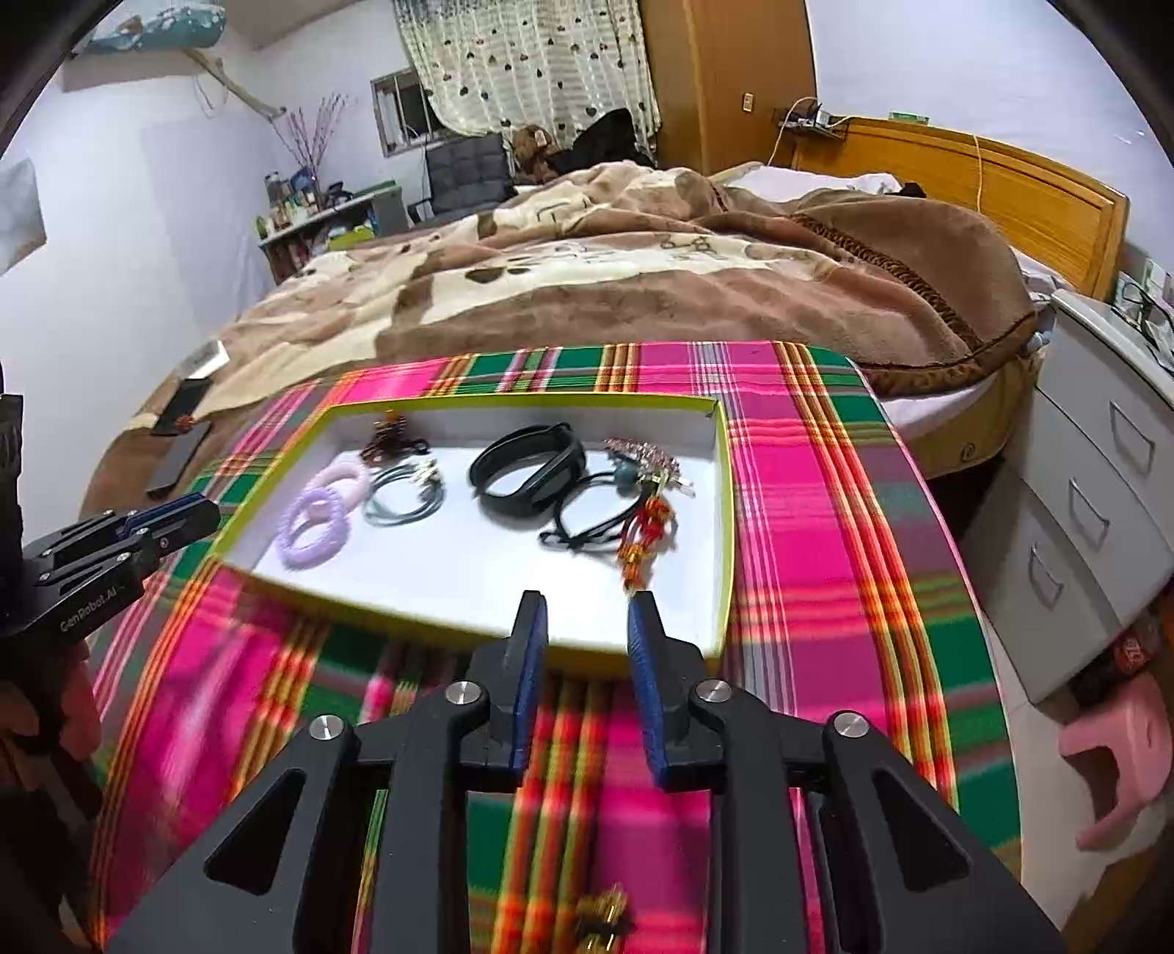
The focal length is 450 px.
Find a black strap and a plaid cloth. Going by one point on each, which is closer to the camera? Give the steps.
Black strap: at (544, 488), depth ~ 23.2 cm
Plaid cloth: at (853, 604), depth ~ 17.3 cm
Comparison: 17.3 < 23.2
Closer to the camera: plaid cloth
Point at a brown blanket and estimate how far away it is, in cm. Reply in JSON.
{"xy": [617, 253], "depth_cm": 76.2}
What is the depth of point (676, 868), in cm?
11.2
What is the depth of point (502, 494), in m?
0.252
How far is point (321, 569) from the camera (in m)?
0.228
